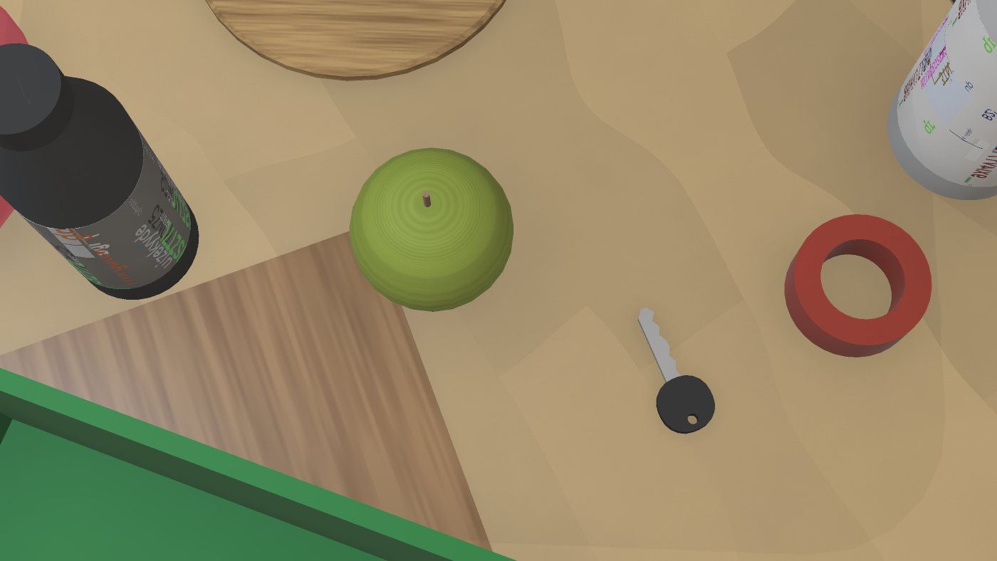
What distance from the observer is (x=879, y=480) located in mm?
510

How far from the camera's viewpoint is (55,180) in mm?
427

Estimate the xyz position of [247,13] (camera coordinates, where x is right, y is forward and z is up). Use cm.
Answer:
(-10.5, 56.1, 11.1)

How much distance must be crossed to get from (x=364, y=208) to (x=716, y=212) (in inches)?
5.72

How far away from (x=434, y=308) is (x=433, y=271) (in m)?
0.022

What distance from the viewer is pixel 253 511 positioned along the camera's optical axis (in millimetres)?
505

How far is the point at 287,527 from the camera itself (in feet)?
1.651

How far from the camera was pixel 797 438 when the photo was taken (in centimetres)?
51.5

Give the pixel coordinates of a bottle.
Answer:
(90,179)

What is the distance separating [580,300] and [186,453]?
0.623 ft

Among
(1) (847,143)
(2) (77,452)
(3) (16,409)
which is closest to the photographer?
(3) (16,409)

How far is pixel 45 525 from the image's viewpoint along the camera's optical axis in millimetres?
504

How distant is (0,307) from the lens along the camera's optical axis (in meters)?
0.533

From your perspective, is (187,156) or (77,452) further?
(187,156)

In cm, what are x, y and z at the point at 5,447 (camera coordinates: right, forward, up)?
(-18.8, 51.3, -6.4)

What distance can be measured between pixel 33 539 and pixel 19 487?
2.1 cm

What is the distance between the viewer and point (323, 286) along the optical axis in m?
0.534

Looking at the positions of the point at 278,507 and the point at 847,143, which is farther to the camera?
the point at 847,143
